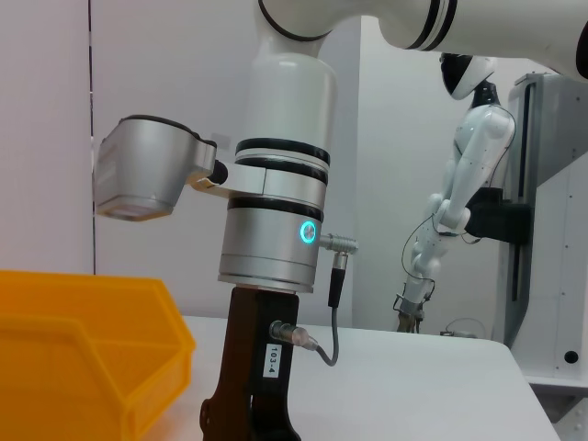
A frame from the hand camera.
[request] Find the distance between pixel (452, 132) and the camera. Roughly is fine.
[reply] 227 cm
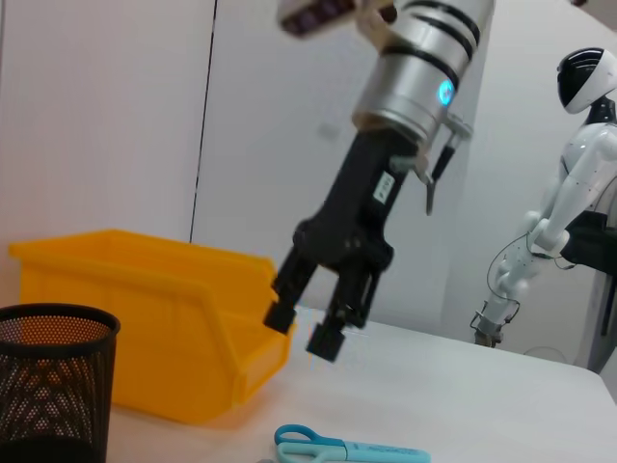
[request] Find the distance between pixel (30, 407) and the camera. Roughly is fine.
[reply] 34 cm
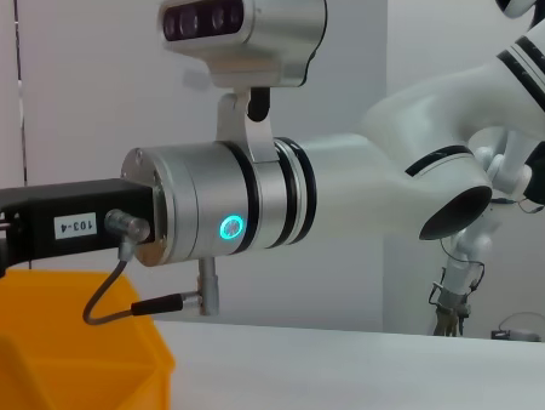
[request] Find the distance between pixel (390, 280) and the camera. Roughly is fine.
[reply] 240 cm
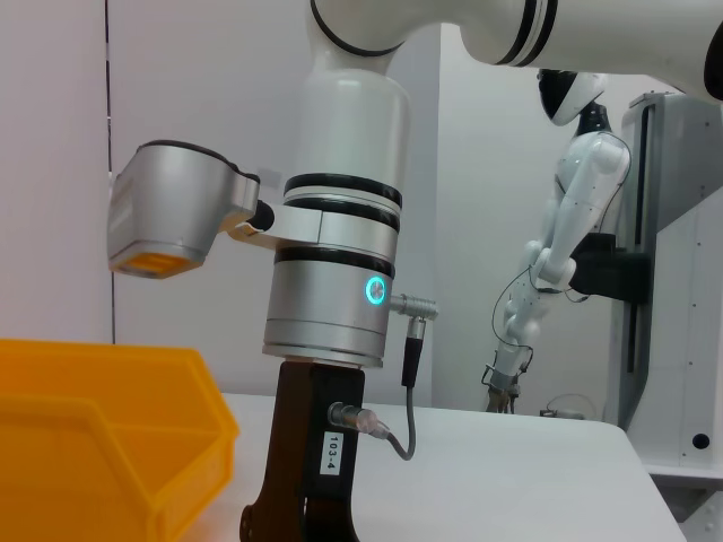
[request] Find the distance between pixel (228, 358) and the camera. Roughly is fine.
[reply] 86 cm
